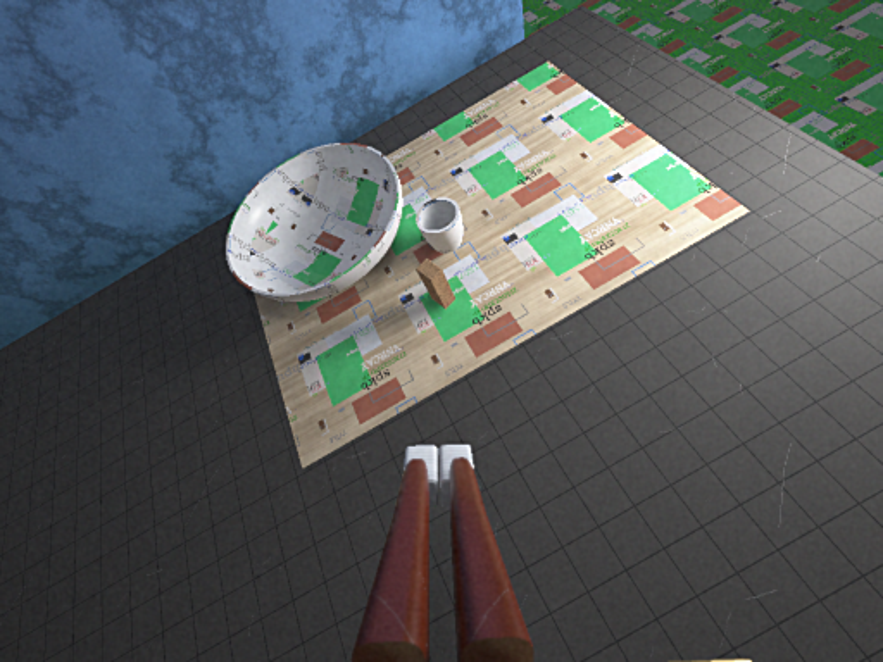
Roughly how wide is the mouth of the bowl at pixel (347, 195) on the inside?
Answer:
23.9 cm
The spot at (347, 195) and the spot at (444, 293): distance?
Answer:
25.0 cm
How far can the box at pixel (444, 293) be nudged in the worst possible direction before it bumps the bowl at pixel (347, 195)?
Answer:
5.8 cm
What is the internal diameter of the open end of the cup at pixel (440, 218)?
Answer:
4.7 cm
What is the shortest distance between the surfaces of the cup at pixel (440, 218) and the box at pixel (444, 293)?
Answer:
4.6 cm
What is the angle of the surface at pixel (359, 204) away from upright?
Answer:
62°
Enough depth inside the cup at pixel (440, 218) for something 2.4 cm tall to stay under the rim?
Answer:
Yes
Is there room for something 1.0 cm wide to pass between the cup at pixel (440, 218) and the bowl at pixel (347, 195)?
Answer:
Yes
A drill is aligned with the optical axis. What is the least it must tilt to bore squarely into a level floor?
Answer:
30°
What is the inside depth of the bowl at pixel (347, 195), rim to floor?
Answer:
7.1 cm
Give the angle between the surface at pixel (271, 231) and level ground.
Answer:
40°
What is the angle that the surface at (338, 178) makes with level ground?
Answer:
43°
